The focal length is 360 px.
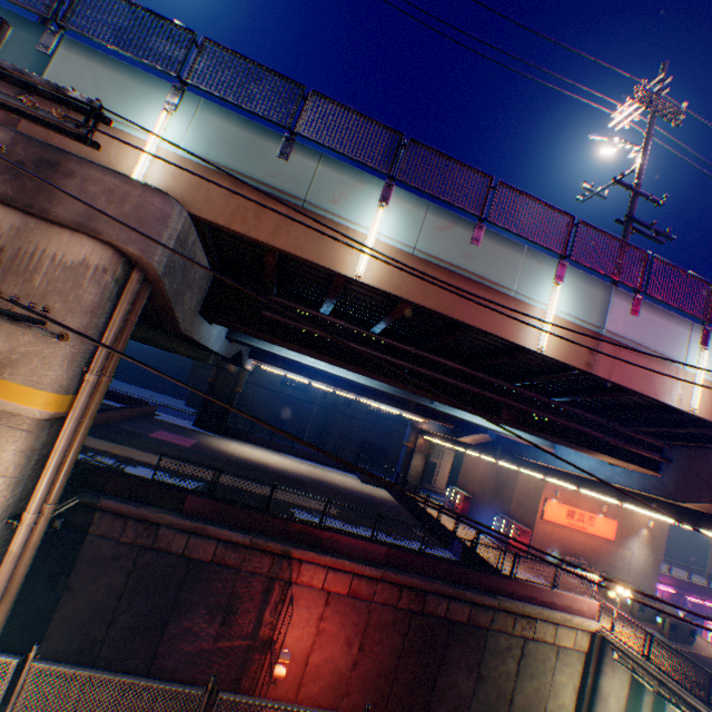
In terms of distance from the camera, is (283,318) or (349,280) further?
(283,318)

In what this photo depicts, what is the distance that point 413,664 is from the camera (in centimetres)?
1603

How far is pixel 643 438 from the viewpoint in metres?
13.3

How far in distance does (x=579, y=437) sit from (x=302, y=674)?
14.9 meters

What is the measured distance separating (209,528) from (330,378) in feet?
49.3

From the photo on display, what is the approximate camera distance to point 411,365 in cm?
1161

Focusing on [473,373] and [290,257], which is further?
[473,373]

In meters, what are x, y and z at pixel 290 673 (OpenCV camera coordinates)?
(-2.74, 13.35, 14.96)

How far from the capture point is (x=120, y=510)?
13984mm

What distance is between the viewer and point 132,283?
23.0 ft

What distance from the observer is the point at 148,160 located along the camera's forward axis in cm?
745

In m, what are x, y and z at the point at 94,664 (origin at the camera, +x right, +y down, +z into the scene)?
(-9.97, 11.75, 13.55)

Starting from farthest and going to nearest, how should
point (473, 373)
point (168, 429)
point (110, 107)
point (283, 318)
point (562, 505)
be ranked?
1. point (168, 429)
2. point (562, 505)
3. point (473, 373)
4. point (283, 318)
5. point (110, 107)

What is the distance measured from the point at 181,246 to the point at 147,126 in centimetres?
257

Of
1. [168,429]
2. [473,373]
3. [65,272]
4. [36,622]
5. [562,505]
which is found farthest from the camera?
[168,429]

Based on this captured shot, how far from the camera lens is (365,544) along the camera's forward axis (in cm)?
1622

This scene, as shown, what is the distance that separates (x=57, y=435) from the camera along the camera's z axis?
22.3 ft

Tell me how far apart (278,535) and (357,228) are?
1338cm

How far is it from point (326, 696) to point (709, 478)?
17125 millimetres

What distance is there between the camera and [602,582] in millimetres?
23141

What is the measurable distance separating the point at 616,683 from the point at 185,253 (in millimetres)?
26120

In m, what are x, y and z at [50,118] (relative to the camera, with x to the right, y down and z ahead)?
(-4.14, -3.22, 4.83)

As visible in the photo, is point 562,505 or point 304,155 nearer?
point 304,155
